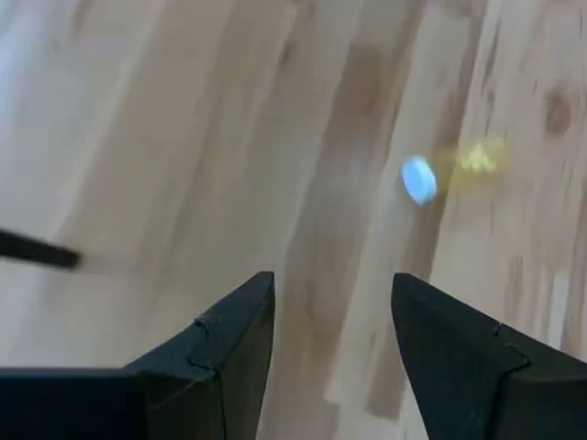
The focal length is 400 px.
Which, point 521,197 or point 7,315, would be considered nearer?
point 7,315

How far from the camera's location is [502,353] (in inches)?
2.47

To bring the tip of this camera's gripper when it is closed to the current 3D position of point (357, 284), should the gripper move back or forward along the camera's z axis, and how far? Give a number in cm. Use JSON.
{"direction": "forward", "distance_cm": 13.0}

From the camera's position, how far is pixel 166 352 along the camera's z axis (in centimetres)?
6.3

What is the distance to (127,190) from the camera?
245mm

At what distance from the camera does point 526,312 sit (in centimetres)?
23.9

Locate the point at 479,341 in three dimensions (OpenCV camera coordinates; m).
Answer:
(0.032, 0.021, 0.067)

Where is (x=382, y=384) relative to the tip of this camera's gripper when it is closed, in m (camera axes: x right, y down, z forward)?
(0.038, 0.076, 0.119)

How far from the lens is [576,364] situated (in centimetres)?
6.0

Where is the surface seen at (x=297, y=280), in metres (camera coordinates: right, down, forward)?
(0.003, 0.036, 0.238)

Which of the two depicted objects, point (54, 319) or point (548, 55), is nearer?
point (54, 319)

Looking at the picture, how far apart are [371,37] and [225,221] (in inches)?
6.43

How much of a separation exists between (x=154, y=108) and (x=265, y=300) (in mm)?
210

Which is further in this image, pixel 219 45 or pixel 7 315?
pixel 219 45

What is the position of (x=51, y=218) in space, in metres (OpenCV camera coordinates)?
(-0.145, -0.001, 0.240)

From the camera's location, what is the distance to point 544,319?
9.40 inches

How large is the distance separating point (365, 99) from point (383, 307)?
0.136 meters

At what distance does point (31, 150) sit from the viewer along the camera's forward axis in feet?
0.814

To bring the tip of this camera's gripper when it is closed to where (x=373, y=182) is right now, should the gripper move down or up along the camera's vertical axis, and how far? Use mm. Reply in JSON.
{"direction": "up", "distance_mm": 44}

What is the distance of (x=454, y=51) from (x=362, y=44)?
65 millimetres

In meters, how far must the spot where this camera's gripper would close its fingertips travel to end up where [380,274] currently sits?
0.138

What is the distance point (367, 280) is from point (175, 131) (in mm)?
153

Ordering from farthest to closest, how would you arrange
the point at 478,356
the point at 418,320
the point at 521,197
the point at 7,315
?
the point at 521,197
the point at 7,315
the point at 418,320
the point at 478,356

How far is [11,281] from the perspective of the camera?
23.1 centimetres

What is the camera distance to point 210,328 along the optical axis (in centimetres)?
7.2

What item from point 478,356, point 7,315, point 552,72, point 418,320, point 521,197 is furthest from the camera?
point 552,72

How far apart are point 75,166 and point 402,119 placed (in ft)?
0.693
